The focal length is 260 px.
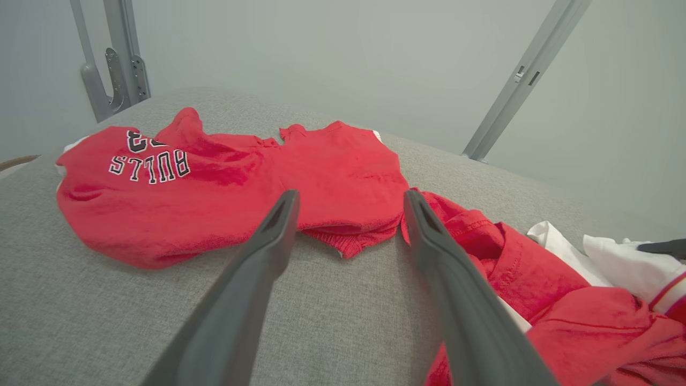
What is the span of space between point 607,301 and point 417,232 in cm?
23.4

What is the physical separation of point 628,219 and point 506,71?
0.40 m

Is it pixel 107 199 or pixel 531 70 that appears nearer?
pixel 107 199

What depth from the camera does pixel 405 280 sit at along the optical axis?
0.22 m

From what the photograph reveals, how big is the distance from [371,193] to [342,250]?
0.06 metres

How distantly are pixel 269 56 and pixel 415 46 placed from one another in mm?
369

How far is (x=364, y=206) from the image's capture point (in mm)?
225

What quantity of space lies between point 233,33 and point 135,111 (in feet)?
1.37

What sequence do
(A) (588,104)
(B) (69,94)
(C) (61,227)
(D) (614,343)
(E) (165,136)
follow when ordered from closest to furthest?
(D) (614,343)
(C) (61,227)
(E) (165,136)
(B) (69,94)
(A) (588,104)

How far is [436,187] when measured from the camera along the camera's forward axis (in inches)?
13.42

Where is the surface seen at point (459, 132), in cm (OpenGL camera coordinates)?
(33.0, 14.7, -73.4)

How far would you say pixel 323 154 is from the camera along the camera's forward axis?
0.971 feet

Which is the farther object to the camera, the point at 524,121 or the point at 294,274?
the point at 524,121

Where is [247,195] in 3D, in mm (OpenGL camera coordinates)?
(-79, -10, -219)

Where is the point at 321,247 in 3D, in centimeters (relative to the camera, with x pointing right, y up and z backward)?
(-1.8, -5.5, -22.6)

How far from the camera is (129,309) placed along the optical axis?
0.534 ft

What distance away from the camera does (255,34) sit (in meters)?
0.65

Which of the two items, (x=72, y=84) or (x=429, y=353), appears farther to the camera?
(x=72, y=84)

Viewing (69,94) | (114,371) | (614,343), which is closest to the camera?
(114,371)

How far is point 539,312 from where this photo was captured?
0.20 metres

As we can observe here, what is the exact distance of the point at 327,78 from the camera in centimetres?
69.4

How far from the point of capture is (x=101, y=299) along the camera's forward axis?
16.2cm

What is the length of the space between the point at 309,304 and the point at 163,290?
0.330 feet
